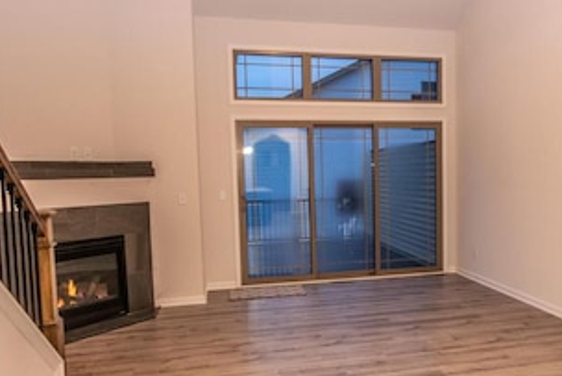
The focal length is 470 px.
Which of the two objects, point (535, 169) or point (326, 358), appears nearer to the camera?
point (326, 358)

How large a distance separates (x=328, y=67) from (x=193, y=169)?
83.5 inches

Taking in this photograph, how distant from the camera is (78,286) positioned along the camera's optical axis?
4693 mm

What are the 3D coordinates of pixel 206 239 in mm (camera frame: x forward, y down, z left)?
(5887, 642, 829)

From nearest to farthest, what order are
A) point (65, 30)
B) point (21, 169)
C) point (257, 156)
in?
1. point (21, 169)
2. point (65, 30)
3. point (257, 156)

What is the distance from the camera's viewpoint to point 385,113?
238 inches

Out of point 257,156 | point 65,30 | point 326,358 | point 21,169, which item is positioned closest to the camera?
point 326,358

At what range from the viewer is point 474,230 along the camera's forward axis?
5597 millimetres

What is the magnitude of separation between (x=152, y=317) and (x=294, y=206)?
6.96 feet

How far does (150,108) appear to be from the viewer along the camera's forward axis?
5.29m

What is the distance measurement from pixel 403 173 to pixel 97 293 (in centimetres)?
384

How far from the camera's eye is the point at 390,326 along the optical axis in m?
4.04

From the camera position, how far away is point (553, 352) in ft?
10.3

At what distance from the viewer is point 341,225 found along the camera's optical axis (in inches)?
241

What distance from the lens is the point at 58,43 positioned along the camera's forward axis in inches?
198

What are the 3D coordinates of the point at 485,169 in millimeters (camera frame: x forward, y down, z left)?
(5276, -216, -2446)

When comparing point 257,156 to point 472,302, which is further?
point 257,156

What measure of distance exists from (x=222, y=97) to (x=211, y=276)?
2150 millimetres

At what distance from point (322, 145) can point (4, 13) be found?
3339 mm

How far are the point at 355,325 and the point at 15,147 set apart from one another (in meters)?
3.48

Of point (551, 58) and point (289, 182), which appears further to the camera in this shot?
point (289, 182)

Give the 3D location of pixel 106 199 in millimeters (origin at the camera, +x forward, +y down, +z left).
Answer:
(4787, 126, 1560)

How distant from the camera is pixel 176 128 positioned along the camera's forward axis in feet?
17.4
